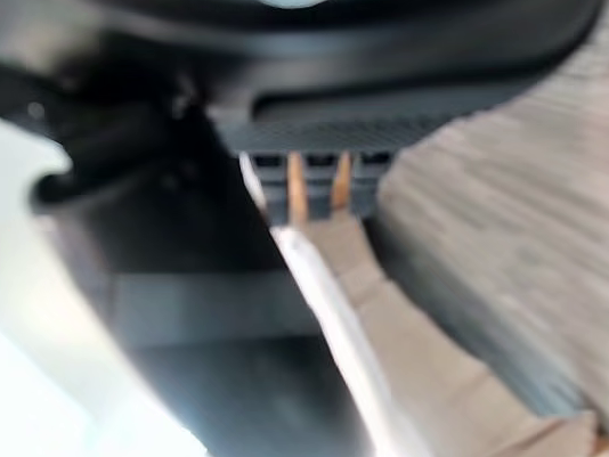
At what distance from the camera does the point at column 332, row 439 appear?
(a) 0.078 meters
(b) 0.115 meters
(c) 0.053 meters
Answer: a
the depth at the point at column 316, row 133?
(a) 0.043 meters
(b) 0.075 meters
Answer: b
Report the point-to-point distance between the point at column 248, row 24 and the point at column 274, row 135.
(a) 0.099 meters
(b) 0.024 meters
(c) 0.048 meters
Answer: b
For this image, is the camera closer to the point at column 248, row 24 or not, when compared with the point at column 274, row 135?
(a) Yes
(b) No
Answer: a
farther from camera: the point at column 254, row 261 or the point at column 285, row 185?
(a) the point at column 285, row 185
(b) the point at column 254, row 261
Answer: a
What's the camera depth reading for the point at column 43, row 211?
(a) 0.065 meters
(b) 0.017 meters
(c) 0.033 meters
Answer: a
